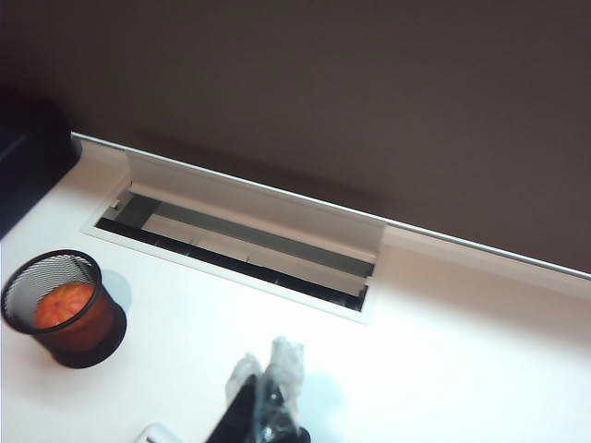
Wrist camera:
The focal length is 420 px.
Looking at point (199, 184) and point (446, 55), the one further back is point (199, 184).
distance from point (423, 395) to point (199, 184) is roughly 15.4 in
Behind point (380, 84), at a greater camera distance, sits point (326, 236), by 6.6 in.
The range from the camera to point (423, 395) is 17.7 in.
